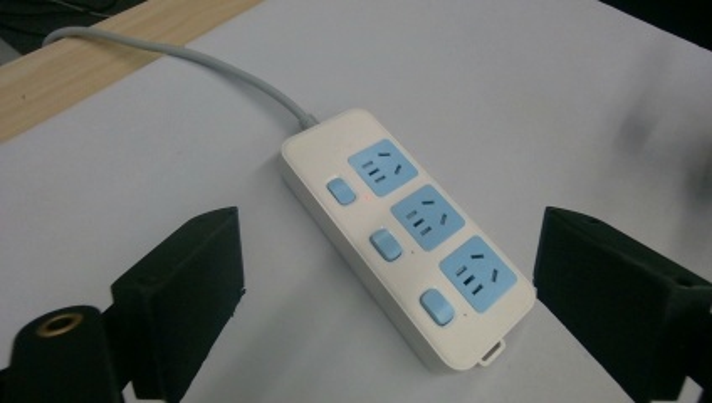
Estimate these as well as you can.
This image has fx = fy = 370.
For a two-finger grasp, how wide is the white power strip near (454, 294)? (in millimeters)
74mm
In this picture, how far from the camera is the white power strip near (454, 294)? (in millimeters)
194mm
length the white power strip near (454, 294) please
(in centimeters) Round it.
18cm
